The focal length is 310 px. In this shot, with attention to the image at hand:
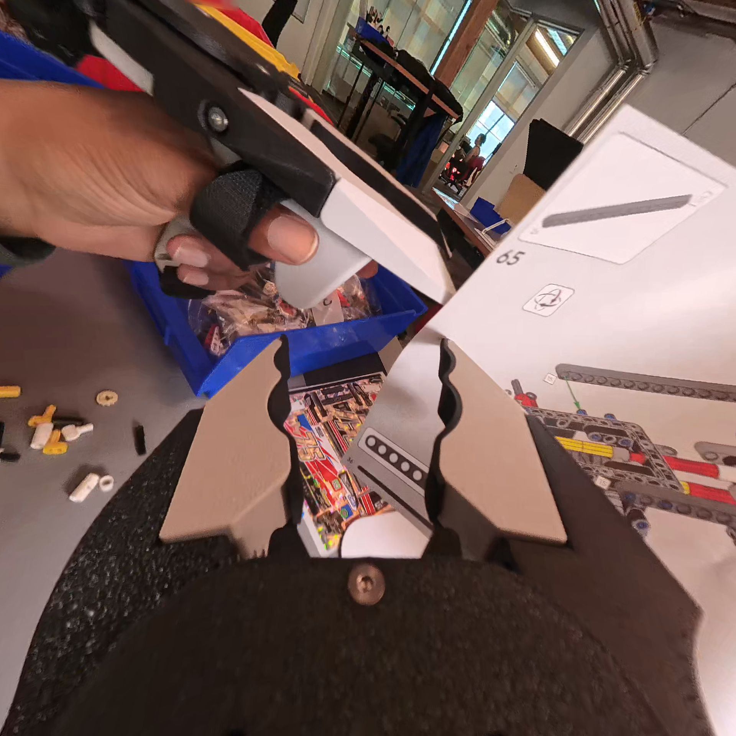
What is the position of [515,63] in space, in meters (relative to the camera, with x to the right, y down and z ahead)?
(2.177, -4.486, 4.549)

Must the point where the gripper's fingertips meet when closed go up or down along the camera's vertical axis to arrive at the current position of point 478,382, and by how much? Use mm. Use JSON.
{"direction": "down", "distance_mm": 19}

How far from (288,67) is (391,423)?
1.137 metres

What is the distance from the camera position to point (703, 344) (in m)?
0.124

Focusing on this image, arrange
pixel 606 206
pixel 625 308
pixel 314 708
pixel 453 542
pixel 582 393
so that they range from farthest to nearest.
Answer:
pixel 582 393 → pixel 625 308 → pixel 606 206 → pixel 453 542 → pixel 314 708

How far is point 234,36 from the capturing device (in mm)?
122

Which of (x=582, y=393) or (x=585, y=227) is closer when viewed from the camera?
(x=585, y=227)

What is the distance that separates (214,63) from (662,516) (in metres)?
0.251

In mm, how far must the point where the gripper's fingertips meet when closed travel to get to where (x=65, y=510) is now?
223

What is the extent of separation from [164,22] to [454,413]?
0.148 metres

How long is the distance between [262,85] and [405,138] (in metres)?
3.470

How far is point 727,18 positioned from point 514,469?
16.992 feet

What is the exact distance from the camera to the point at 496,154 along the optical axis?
178.41 inches

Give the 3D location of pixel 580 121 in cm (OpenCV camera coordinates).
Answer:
(284.5, -330.2, 413.3)

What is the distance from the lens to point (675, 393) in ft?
0.438

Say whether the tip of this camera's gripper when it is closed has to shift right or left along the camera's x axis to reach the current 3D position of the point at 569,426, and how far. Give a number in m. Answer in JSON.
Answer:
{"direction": "right", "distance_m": 0.098}

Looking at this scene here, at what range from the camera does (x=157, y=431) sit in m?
0.252

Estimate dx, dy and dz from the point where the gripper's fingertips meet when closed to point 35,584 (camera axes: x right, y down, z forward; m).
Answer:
(-0.185, 0.134, 0.019)

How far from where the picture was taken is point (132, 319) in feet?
0.994

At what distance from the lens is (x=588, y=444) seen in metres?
0.146

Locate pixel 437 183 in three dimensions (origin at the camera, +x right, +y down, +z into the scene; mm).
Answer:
(1105, -2922, 4878)

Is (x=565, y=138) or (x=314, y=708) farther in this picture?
(x=565, y=138)

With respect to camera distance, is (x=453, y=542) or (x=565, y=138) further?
(x=565, y=138)

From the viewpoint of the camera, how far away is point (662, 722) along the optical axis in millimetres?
40

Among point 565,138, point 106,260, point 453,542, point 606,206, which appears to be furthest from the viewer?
point 565,138

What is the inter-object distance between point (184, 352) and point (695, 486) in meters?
0.326

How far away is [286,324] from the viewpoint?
344 millimetres
